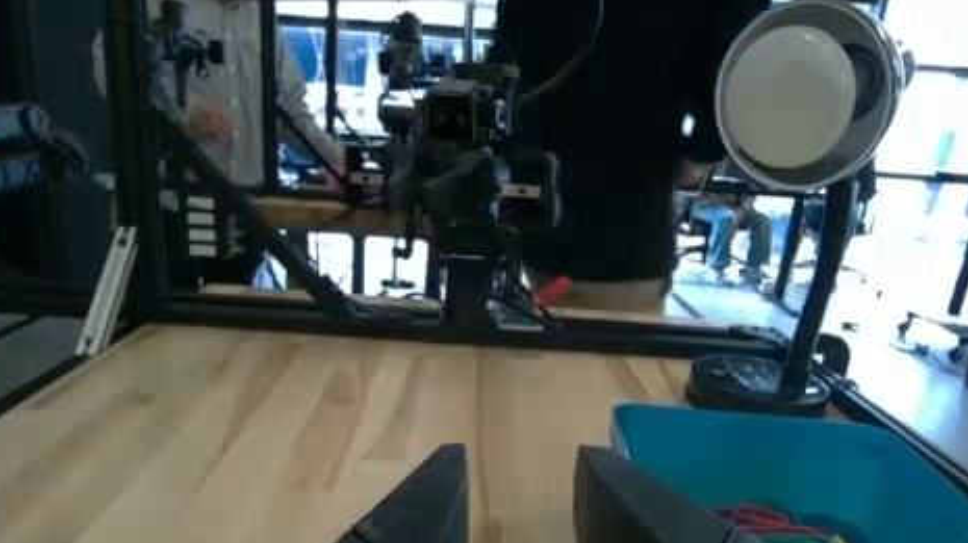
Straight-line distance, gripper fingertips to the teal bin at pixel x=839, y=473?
42.9 cm.
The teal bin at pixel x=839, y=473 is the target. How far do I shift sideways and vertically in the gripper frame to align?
24.2 cm to the right, then 17.5 cm down.
